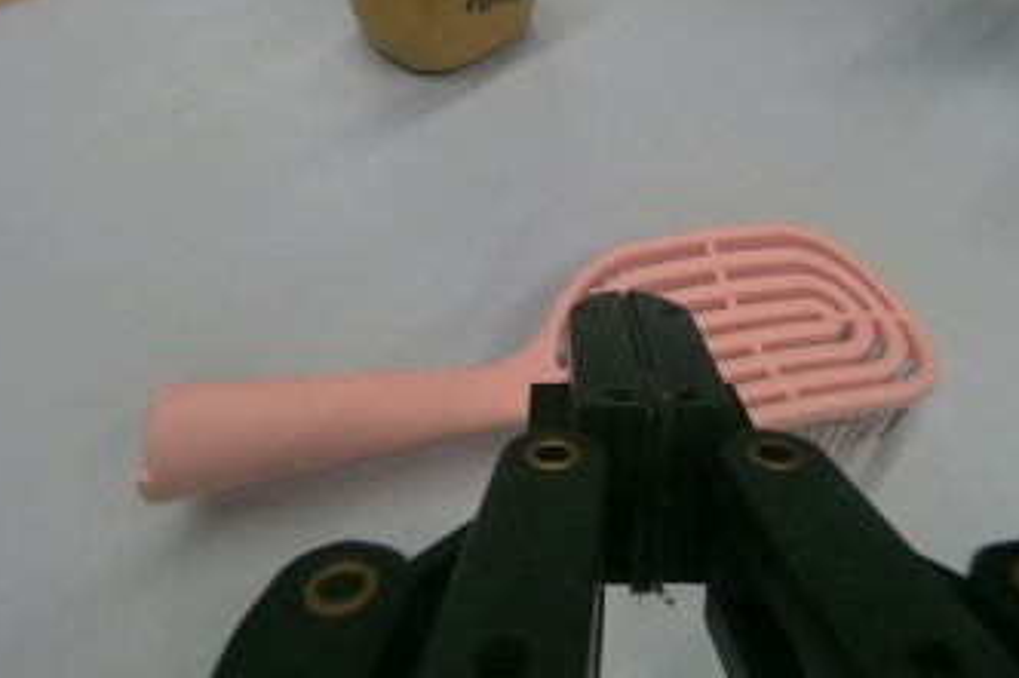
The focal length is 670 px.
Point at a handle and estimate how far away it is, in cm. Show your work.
Position in the image: (237, 434)
Opposite edges: (146, 446), (525, 370)
Size in the image = √((525 − 146)² + (446 − 370)²) = 387 px
Physical size ≈ 9.7 cm
Depth = focal length × physical size ÷ size in the image = 670 × 9.7 ÷ 387 = 16.8 cm
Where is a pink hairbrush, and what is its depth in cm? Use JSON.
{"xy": [821, 348], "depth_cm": 18.9}
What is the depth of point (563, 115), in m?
0.293
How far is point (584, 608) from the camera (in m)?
0.051
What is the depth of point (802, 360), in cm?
18.5
